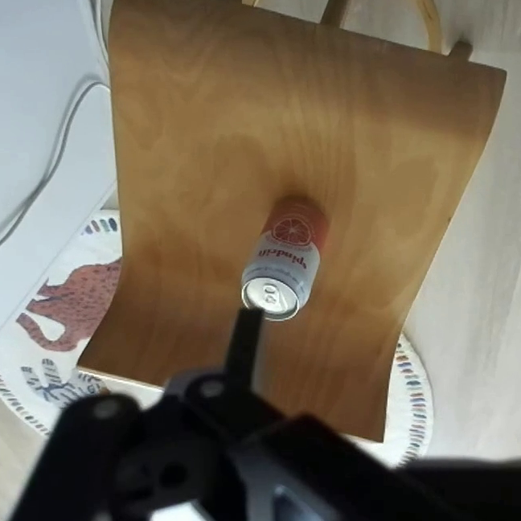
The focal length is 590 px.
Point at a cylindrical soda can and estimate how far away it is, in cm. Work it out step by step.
Position in the image: (279, 272)
Endpoints: (256, 245), (316, 272)
Size in pixels = √((316 - 256)² + (272 - 245)²) = 66 px
True size ≈ 6.3 cm
Distance = focal length × true size / size in pixels = 590 × 6.3 / 66 = 56.3 cm
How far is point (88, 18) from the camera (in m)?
1.106
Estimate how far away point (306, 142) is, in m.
0.573
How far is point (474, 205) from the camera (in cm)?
130.8
